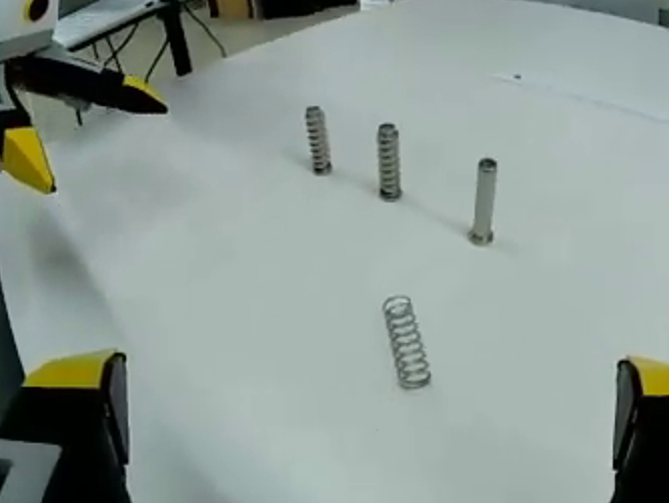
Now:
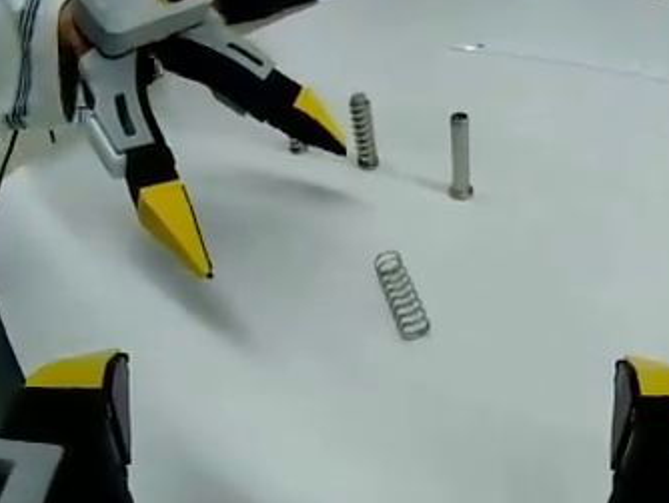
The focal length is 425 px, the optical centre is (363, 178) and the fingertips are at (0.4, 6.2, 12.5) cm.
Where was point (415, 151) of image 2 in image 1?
[441, 186]
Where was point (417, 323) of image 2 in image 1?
[421, 373]
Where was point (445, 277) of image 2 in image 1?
[455, 324]
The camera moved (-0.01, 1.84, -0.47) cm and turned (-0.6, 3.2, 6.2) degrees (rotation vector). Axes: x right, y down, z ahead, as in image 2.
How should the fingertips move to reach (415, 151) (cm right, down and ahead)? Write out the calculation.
Match in image 1: (441, 186)
Lens distortion: small
Corrected for the turn = (441, 186) rotated by (0.6, -3.2, -6.2) degrees = (417, 174)
Parallax in y = 174 − 151 = 23 px
Pixels from centre = 174 − 178 = -4 px
Depth = (focal length × move down − pixels from centre × move ahead) / parallax = (425 × 1.84 − (-4) × (-0.47)) / 23 = (782 − 1.88) / 23 = 780.12 / 23 = 33.9 cm
Right of the camera = (x − centre x) × depth / focal length = (415 − 363) × 33.9 / 425 = 4.1 cm
Down from the camera = (y − centre y) × depth / focal length = (151 − 178) × 33.9 / 425 = -2.2 cm
From the fingertips = (right, down, depth) − fingertips = (4.1, -2.2, 33.9) − (0.4, 6.2, 12.5) = (3.7, -8.4, 21.4) cm
If I closed now, would that point be between the fingertips? no
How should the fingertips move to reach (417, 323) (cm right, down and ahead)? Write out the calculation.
Match in image 1: (421, 373)
Lens distortion: too large to triangulate
Depth by eye ≈ 19.8 cm
Right of the camera ≈ 2.6 cm
Down from the camera ≈ 7.1 cm
From the fingertips = (right, down, depth) − fingertips = (2.6, 7.1, 19.8) − (0.4, 6.2, 12.5) = (2.2, 0.9, 7.3) cm
If I closed now, would that point be between the fingertips? no
